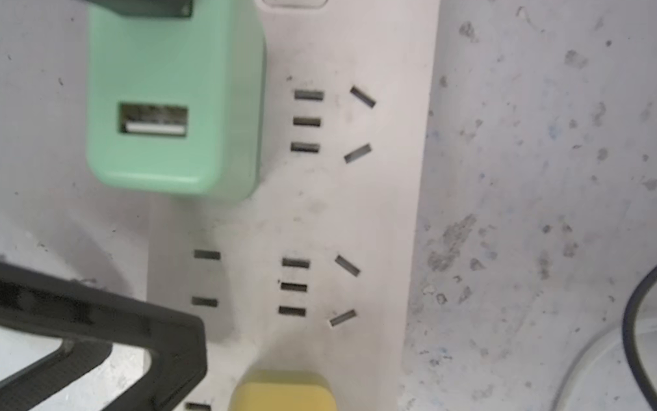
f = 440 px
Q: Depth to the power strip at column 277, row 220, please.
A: around 123 millimetres
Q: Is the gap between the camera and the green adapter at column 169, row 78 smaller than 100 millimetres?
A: yep
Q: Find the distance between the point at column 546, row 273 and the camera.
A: around 150 millimetres
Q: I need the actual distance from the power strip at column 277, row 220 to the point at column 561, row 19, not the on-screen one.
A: around 107 millimetres
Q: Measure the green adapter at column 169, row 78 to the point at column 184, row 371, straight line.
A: around 63 millimetres
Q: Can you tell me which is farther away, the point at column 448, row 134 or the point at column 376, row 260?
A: the point at column 448, row 134
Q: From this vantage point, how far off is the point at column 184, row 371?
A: around 100 millimetres
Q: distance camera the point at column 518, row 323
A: around 149 millimetres
